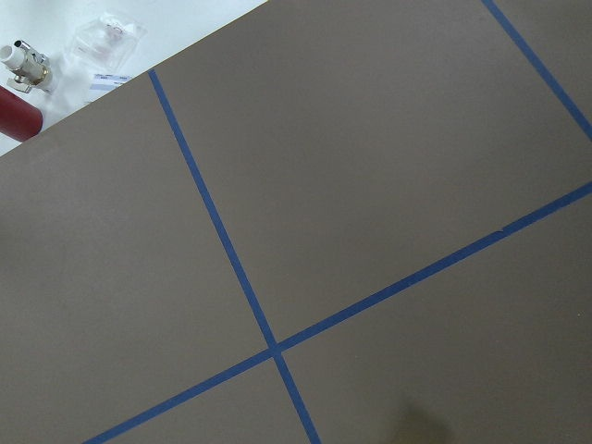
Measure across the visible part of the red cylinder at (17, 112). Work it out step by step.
Real span ≈ 5.8 cm
Edges: (5, 133), (24, 102)
Span in pixels = √((24 - 5)² + (133 - 102)²) = 36 px
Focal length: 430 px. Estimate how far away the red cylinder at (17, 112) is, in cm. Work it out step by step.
Distance from the camera = focal length · real span / span in pixels = 430 · 5.8 / 36 = 69.3 cm
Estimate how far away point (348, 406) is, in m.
0.44
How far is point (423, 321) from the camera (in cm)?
44.1
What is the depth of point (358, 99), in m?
0.51
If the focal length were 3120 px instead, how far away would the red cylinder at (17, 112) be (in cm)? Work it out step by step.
Distance from the camera = focal length · real span / span in pixels = 3120 · 5.8 / 36 = 502.7 cm
